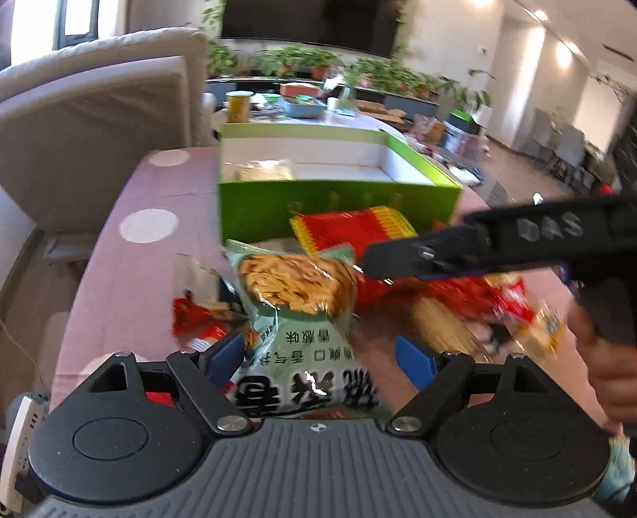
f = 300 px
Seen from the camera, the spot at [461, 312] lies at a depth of 0.257 m.
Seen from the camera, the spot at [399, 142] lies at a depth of 0.439 m.
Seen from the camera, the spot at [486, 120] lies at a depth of 2.659 m.
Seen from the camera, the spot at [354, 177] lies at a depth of 0.453 m.
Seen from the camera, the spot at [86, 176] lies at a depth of 0.509 m.
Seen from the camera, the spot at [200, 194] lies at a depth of 0.360 m.
